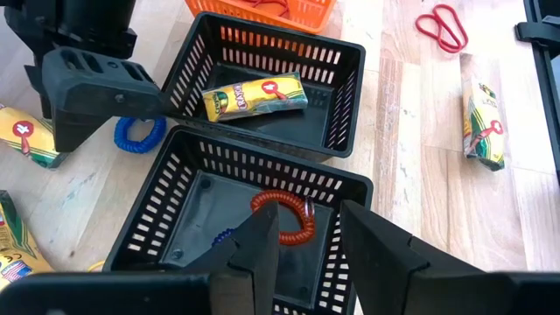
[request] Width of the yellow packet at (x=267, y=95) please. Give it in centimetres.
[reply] Around 2.9 cm across.
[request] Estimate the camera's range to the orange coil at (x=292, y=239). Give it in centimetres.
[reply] I'd estimate 23.0 cm.
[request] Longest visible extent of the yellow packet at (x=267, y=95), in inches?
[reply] About 3.6 in.
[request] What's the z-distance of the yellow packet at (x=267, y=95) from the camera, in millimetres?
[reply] About 259 mm from the camera.
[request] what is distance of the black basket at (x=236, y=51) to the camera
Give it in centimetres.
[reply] That's 28.1 cm.
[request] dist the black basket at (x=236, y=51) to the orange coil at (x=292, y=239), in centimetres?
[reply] approx 18.8 cm
